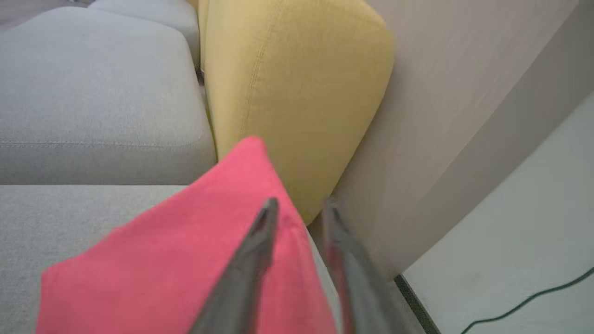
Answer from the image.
Input: Where along the depth axis is point (99, 219), counting from the camera?
1. 1301 millimetres 2. 593 millimetres 3. 270 millimetres 4. 2853 millimetres
Output: 3.
Input: Where along the depth axis is point (45, 152), counting from the camera?
1. 638 millimetres 2. 366 millimetres
Output: 2.
Input: In this image, which is closer: point (87, 69) or point (444, 102)?
1. point (87, 69) 2. point (444, 102)
Output: 2.
Input: Which one is more distant from the lens: point (517, 18) or point (137, 13)?
1. point (517, 18) 2. point (137, 13)
Output: 2.
Input: Point (486, 143) — depth?
1. 77 millimetres 2. 362 millimetres 3. 167 millimetres
Output: 2.
Input: Estimate, in the real 3D scene, the distance from point (444, 102) to point (137, 13).
1. 3453 millimetres 2. 914 millimetres 3. 1777 millimetres
Output: 3.
Input: Point (87, 69) and point (99, 219): distance?
1. 306 millimetres 2. 532 millimetres
Output: 2.
